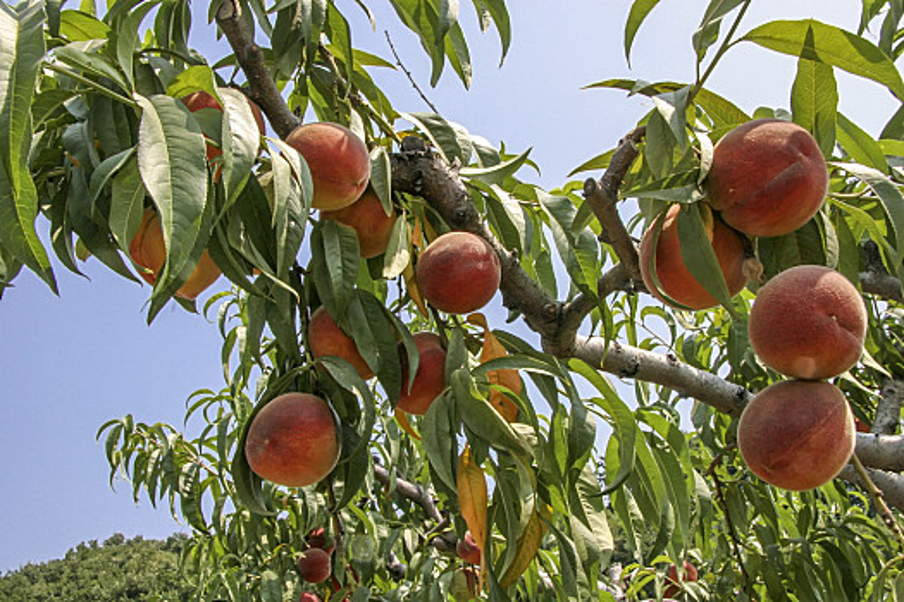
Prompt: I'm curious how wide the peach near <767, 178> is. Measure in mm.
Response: 78 millimeters.

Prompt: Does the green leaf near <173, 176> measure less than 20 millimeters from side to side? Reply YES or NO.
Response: NO.

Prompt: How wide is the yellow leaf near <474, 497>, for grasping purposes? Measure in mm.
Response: 22 millimeters.

